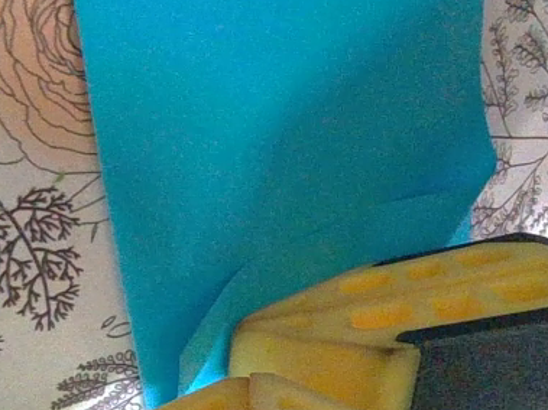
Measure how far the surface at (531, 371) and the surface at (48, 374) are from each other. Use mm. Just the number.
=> 74
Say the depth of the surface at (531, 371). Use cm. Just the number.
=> 8.1
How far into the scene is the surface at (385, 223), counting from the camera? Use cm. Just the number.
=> 13.0
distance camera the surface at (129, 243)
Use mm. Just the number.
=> 92
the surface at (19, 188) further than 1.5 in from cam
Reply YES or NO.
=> YES
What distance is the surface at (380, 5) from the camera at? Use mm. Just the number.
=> 114
